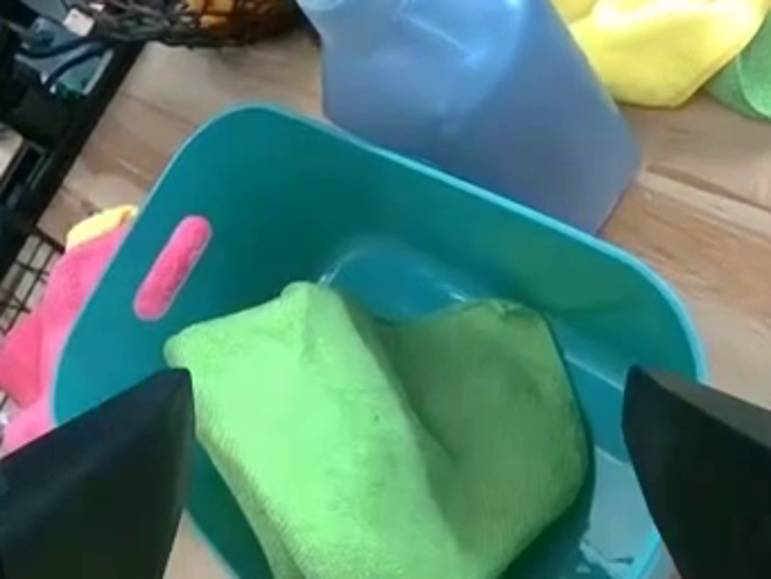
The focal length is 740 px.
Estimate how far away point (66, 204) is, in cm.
66.1
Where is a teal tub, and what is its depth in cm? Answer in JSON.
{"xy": [326, 211], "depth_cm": 40.1}
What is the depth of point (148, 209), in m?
0.366
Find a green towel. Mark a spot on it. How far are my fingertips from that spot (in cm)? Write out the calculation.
Where the fingertips would meet: at (419, 400), depth ≈ 10.9 cm
Green towel: at (392, 433), depth ≈ 29.3 cm
Forward = object depth - fingertip depth = 29.3 - 10.9 = 18.4 cm
Right of the fingertips ≈ 0.7 cm
Down from the fingertips ≈ 4.4 cm
Straight-line distance = sqrt(forward^2 + right^2 + down^2) = sqrt(18.4^2 + 0.7^2 + 4.4^2) = 18.9 cm
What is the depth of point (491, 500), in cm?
29.6
